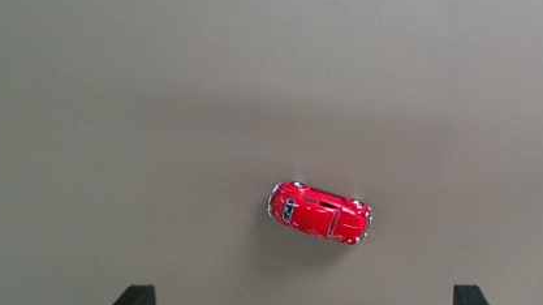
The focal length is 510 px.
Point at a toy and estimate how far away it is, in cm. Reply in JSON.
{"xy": [320, 215], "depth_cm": 52.4}
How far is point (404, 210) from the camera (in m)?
0.562
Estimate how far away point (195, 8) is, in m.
0.526
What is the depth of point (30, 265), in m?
0.569
